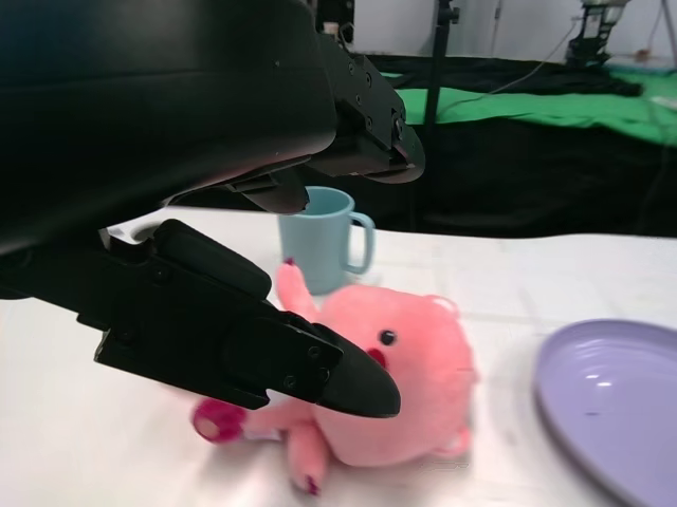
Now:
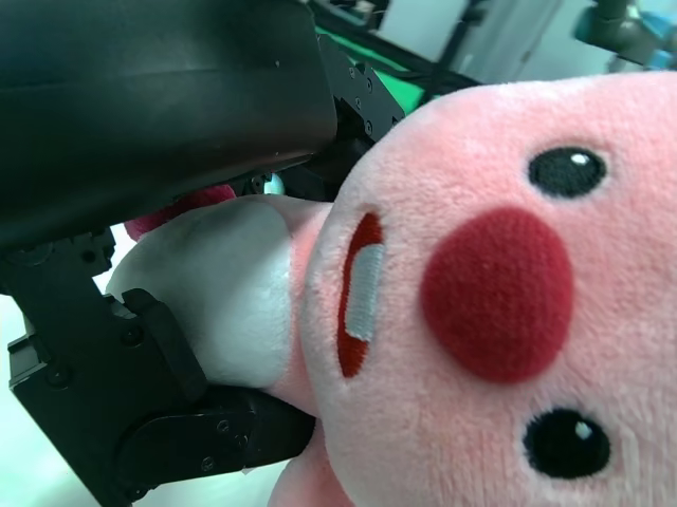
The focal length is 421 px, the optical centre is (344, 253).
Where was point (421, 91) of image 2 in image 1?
[423, 90]
